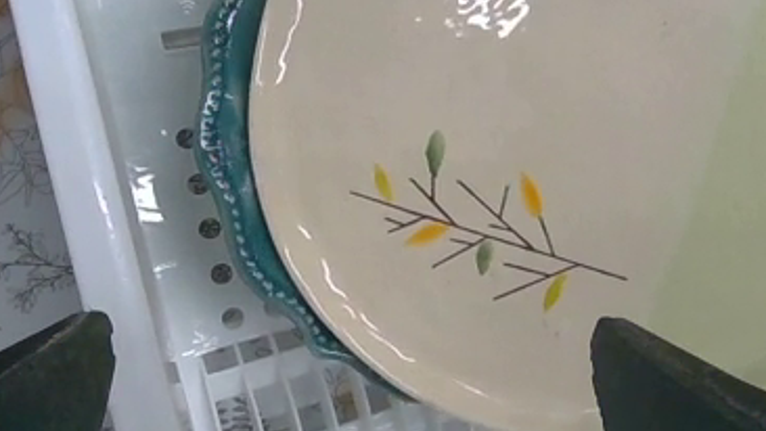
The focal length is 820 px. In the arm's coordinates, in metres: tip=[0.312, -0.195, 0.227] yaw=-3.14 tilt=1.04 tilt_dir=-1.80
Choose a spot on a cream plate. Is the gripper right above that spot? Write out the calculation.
Cream plate: pixel (580, 21)
Spot straight below the gripper: (183, 335)
Offset right in the picture: about 0.097 m
Offset up in the picture: about 0.097 m
Picture right, in the arm's axes = (cos(yaw), sin(yaw)) = (cos(-3.14), sin(-3.14)) = (-1.000, -0.002)
Picture up, in the arm's axes = (-sin(yaw), cos(yaw)) = (0.002, -1.000)
Move = offset right * picture right + offset up * picture up = 0.097 * (-1.000, -0.002) + 0.097 * (0.002, -1.000) = (-0.097, -0.097) m
Goal = tip + move = (0.312, -0.195) + (-0.097, -0.097) = (0.215, -0.292) m
Length of the move = sqrt((-0.097)^2 + (-0.097)^2) = 0.137 m
Lined up (within 0.02 m)? 0.137 >= 0.02, so no
